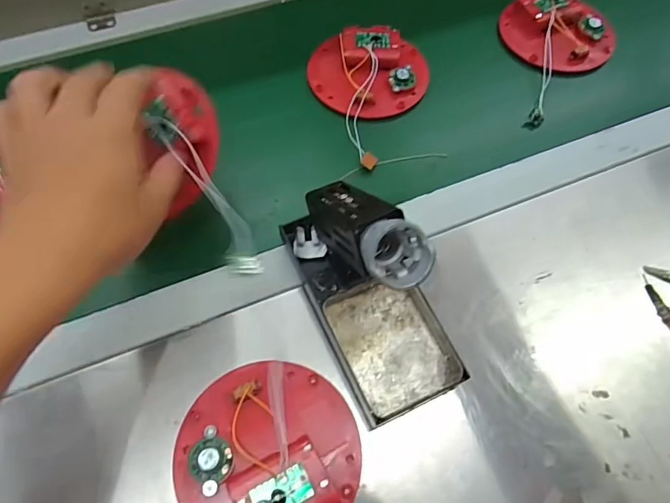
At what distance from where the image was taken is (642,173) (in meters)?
0.44

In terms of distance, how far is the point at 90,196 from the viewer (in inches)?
9.93

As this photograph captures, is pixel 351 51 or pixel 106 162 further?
pixel 351 51

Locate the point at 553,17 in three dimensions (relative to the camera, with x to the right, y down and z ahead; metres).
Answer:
(0.241, -0.257, 0.525)

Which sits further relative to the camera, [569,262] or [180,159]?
[569,262]

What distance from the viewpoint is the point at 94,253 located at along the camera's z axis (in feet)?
0.86

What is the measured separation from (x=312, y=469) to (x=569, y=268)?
261mm

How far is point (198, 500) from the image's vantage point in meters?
0.30

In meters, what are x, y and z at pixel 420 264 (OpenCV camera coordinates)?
(0.047, 0.008, 0.260)

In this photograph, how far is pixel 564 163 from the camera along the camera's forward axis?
44.3cm

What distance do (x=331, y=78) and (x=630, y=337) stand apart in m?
0.35

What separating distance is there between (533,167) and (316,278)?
23.2 centimetres

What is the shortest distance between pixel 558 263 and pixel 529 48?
0.852 ft

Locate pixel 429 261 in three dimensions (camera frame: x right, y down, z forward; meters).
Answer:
(0.051, 0.006, 0.254)

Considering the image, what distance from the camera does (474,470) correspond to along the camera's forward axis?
571mm

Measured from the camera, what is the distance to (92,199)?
253 millimetres

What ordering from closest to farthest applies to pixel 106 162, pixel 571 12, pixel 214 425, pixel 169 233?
pixel 106 162
pixel 214 425
pixel 169 233
pixel 571 12

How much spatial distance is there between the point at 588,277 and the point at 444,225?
0.409ft

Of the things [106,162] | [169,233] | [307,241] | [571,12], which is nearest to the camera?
[106,162]

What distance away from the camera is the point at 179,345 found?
0.45 metres

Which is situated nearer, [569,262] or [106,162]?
[106,162]

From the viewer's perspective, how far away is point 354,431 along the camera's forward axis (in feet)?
1.07

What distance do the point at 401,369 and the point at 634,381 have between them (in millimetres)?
178
